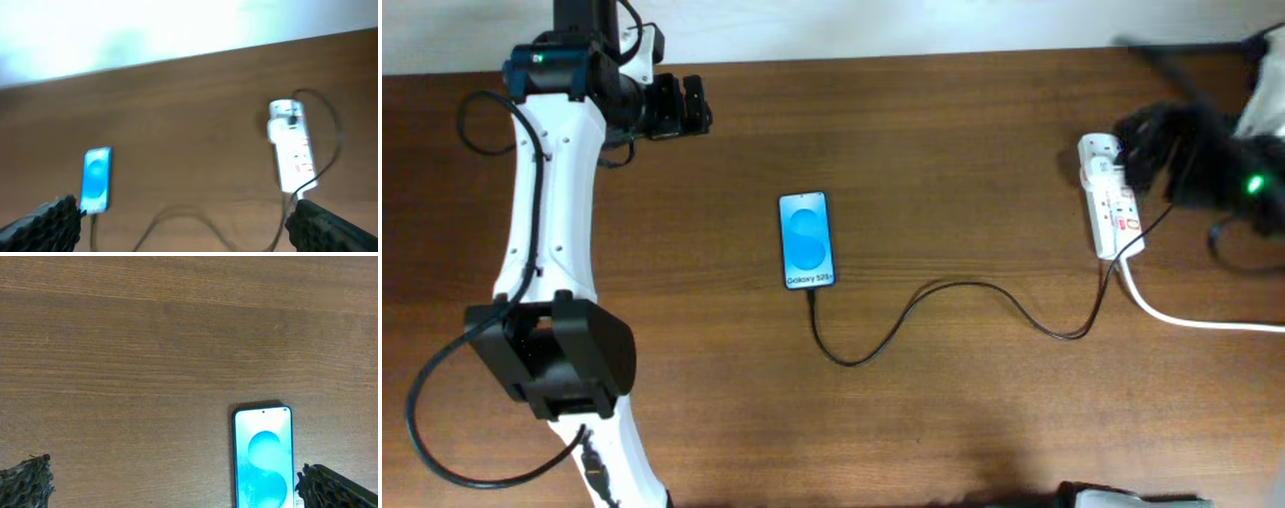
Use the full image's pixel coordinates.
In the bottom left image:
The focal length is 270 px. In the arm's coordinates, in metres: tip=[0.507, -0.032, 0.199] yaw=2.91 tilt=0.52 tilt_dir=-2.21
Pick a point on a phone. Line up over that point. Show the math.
Phone: at (264, 470)
Spot straight below the gripper: (137, 413)
Offset right in the picture ≈ 0.151 m
Offset up in the picture ≈ -0.068 m
Picture right, in the arm's axes = (cos(yaw), sin(yaw)) = (cos(2.91), sin(2.91)) = (-0.973, 0.230)
Picture up, in the arm's axes = (-sin(yaw), cos(yaw)) = (-0.230, -0.973)
Move = offset right × picture right + offset up × picture up = 0.151 × (-0.973, 0.230) + (-0.068) × (-0.230, -0.973) = (-0.131, 0.101) m
Goal = tip + move = (0.507, -0.032) + (-0.131, 0.101) = (0.376, 0.069) m
Length of the move = √((-0.131)² + 0.101²) = 0.165 m
Lined up before the move (within 0.02 m)? 0.165 ≥ 0.02, so no
